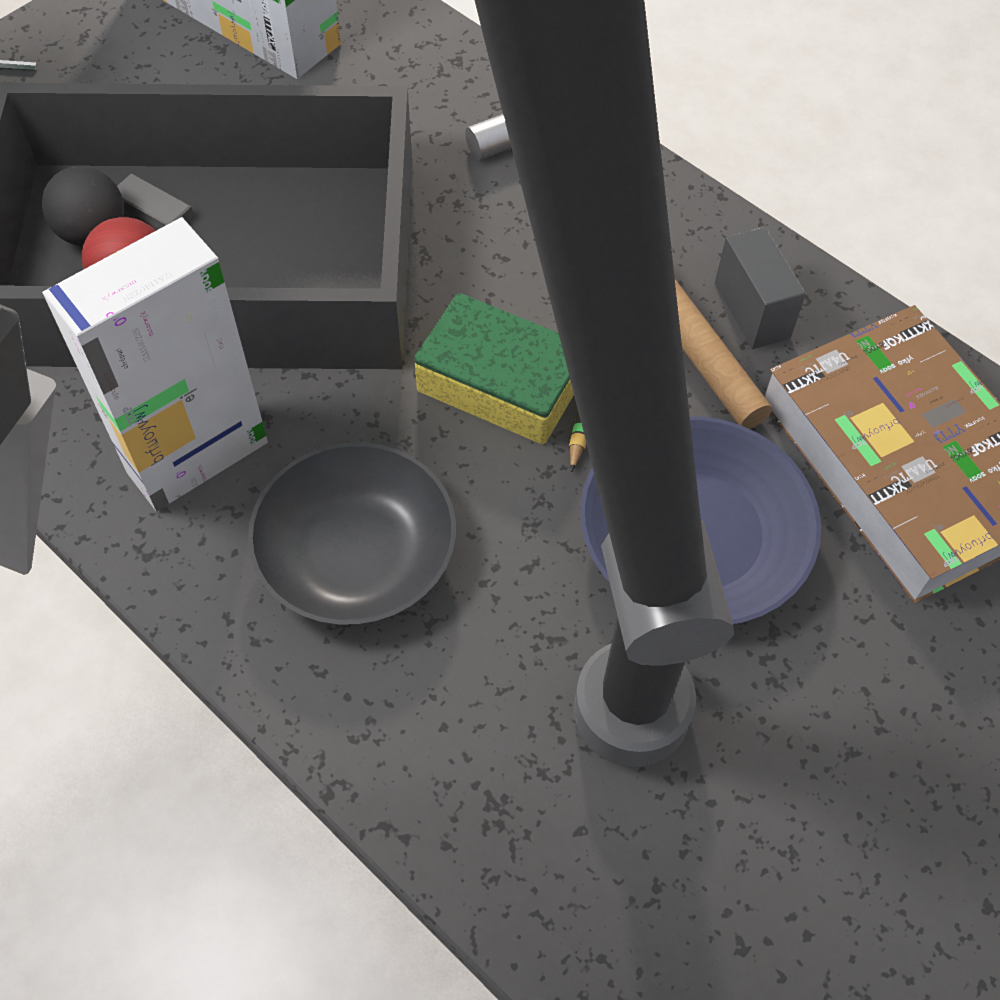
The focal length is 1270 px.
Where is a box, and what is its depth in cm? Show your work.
Position in the image: (162, 360)
Opposite edges: (93, 399), (237, 332)
Apparent size = sqrt((237 - 93)^2 + (399 - 332)^2) = 159 px
Real size: about 9.2 cm
Distance from the camera = focal length * real size / apparent size = 1270 * 9.2 / 159 = 73.5 cm
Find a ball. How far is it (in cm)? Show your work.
Position in the image: (80, 202)
Opposite edges: (48, 225), (111, 179)
Apparent size = sqrt((111 - 48)^2 + (225 - 179)^2) = 78 px
Real size: about 5.5 cm
Distance from the camera = focal length * real size / apparent size = 1270 * 5.5 / 78 = 89.6 cm
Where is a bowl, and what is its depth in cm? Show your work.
Position in the image: (352, 533)
Opposite edges: (248, 533), (455, 533)
Apparent size = 455 - 248 = 207 px
Real size: about 13.0 cm
Distance from the camera = focal length * real size / apparent size = 1270 * 13.0 / 207 = 79.8 cm
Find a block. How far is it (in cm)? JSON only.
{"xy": [152, 203], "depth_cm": 94.4}
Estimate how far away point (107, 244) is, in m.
0.866
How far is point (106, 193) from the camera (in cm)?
90.2
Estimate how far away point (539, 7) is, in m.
0.287
